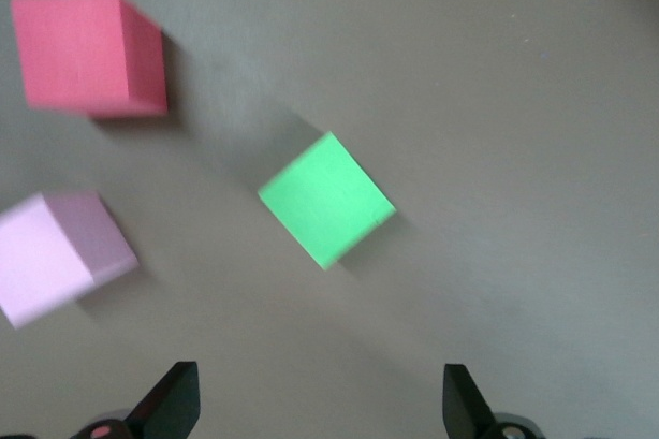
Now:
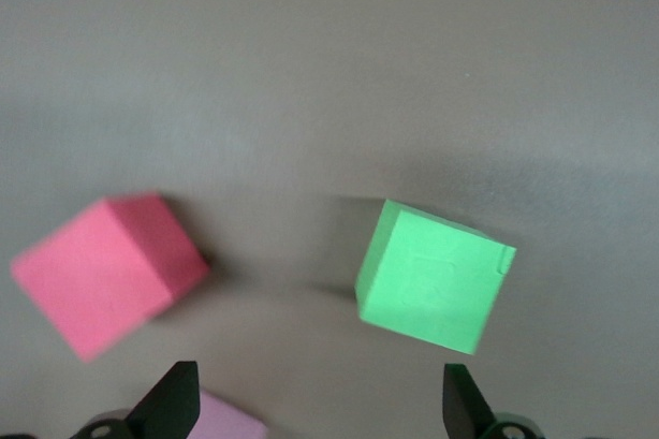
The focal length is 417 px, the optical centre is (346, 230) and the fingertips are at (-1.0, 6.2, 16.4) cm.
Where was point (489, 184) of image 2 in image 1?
[408, 170]
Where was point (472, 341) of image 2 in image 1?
[328, 257]
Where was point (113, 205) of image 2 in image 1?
[123, 5]
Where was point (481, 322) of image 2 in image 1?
[342, 246]
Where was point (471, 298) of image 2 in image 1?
[344, 225]
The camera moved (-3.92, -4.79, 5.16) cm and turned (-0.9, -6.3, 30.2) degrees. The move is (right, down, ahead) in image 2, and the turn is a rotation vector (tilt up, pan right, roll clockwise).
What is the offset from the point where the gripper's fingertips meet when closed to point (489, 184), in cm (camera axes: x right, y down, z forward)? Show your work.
In image 1: (408, 170)
Lens distortion: small
Corrected for the turn = (408, 170) rotated by (0.9, 6.3, -30.2) degrees = (412, 127)
Parallax in x = 412 − 489 = -77 px
Pixels from centre = 412 − 346 = 66 px
Depth = (focal length × move right − pixels from centre × move ahead) / parallax = (417 × (-3.92) − 66 × 5.16) / (-77) = (-1634.64 − 340.56) / (-77) = -1975.2 / (-77) = 25.7 cm
Right of the camera = (x − centre x) × depth / focal length = (489 − 346) × 25.7 / 417 = 8.8 cm
Down from the camera = (y − centre y) × depth / focal length = (184 − 230) × 25.7 / 417 = -2.8 cm
Offset = (right, down, depth) − fingertips = (8.8, -2.8, 25.7) − (-1.0, 6.2, 16.4) = (9.8, -9.0, 9.3) cm
Between the fingers? no
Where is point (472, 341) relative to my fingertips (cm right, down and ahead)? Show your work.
In image 1: (328, 257)
Lens distortion: small
Corrected for the turn = (328, 257) rotated by (0.9, 6.3, -30.2) degrees = (386, 244)
Parallax in y = 244 − 341 = -97 px
Pixels from centre = 244 − 230 = 14 px
Depth = (focal length × move down − pixels from centre × move ahead) / parallax = (417 × (-4.79) − 14 × 5.16) / (-97) = (-1997.43 − 72.24) / (-97) = -2069.67 / (-97) = 21.3 cm
Right of the camera = (x − centre x) × depth / focal length = (472 − 346) × 21.3 / 417 = 6.4 cm
Down from the camera = (y − centre y) × depth / focal length = (341 − 230) × 21.3 / 417 = 5.7 cm
Offset = (right, down, depth) − fingertips = (6.4, 5.7, 21.3) − (-1.0, 6.2, 16.4) = (7.4, -0.5, 4.9) cm
Between the fingers? no
